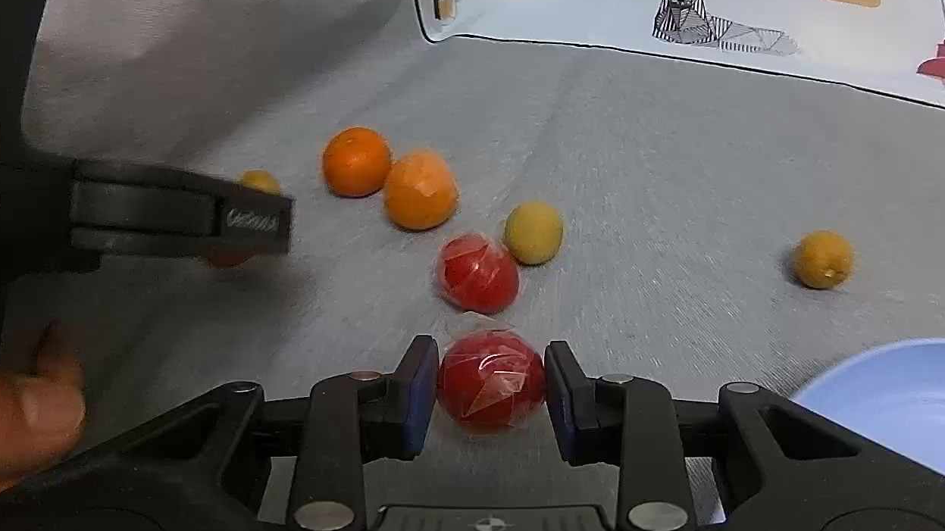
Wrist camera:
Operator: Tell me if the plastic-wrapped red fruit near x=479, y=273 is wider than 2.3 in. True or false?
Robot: false
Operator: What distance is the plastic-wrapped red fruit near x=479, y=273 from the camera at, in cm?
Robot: 21.9
